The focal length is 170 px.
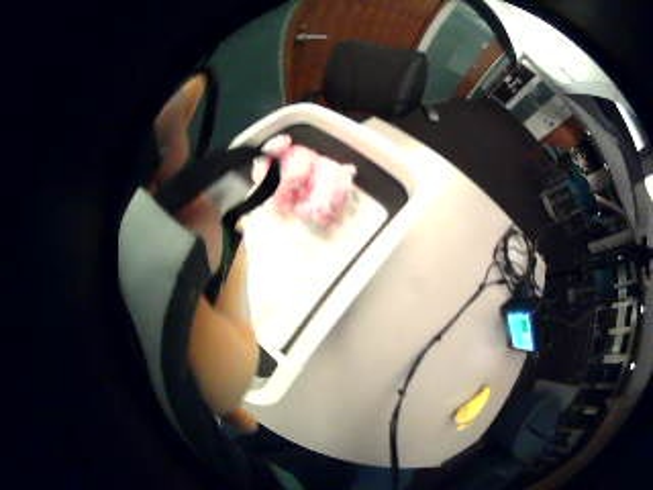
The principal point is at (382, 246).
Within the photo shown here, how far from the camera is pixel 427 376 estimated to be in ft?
0.796

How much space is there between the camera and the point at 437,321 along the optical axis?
27.1 cm

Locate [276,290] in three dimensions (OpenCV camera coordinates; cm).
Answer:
(-16.1, 6.6, 21.4)

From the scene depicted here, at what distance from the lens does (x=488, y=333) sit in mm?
286

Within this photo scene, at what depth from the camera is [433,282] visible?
29.1cm

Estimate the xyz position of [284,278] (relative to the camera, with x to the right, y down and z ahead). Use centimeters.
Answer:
(-14.8, 4.8, 22.2)

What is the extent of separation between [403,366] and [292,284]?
0.227m

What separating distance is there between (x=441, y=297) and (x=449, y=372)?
6.36 inches

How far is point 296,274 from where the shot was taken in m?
0.228

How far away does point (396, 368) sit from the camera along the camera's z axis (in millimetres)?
238

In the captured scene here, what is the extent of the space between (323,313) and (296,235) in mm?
144

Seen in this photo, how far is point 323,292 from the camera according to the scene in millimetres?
228

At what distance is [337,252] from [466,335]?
0.292 m

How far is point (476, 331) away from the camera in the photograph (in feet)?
0.930

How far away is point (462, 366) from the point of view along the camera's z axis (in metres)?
0.257

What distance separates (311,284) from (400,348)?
18.0cm

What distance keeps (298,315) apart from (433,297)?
0.738 ft

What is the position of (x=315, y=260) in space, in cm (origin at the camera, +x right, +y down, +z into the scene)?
(-10.2, 2.0, 23.9)
